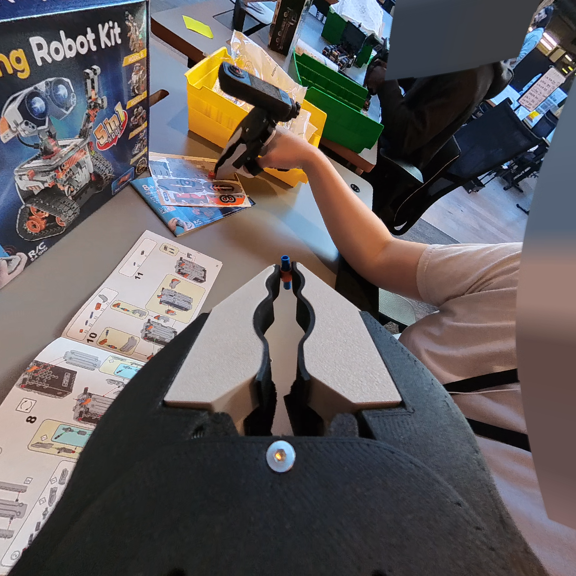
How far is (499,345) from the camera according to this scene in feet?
1.05

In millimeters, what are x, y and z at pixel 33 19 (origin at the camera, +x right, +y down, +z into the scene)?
(-188, -198, 179)

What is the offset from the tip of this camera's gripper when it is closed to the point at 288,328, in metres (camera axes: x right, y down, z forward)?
(0.001, 0.082, 0.254)

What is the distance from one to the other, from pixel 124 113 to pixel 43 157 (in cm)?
12.3

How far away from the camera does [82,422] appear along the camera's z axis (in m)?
0.24

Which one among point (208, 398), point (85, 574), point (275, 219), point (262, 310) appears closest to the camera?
point (85, 574)

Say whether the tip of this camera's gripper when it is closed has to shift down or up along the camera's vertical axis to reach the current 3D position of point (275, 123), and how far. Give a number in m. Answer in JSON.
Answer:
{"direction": "up", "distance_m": 0.261}

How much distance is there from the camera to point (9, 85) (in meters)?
0.18

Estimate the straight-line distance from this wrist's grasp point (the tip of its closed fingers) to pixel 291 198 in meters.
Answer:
0.46

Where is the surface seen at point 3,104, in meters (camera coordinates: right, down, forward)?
(-0.221, -0.142, 0.187)

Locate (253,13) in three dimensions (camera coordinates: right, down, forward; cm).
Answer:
(-13.7, -109.7, 96.6)

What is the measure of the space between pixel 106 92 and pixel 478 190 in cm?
463.5

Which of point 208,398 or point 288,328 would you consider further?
point 288,328

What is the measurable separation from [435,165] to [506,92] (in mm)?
4162

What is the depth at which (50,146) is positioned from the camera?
0.24 meters

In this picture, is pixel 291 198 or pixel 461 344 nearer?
pixel 461 344

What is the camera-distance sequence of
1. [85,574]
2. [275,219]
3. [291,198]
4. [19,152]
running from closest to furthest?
1. [85,574]
2. [19,152]
3. [275,219]
4. [291,198]

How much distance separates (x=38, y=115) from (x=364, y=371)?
334mm

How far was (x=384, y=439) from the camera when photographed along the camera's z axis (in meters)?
0.06

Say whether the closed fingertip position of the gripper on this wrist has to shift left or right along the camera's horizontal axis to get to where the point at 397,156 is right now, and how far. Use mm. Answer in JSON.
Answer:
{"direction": "right", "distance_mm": 445}

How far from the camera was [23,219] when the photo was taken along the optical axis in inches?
9.96

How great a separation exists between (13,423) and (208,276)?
253mm

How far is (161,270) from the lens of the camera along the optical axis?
1.176ft

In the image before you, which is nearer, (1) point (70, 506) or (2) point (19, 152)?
(1) point (70, 506)

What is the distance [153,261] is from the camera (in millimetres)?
359

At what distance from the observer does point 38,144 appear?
0.23 m

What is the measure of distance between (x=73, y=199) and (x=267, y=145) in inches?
11.98
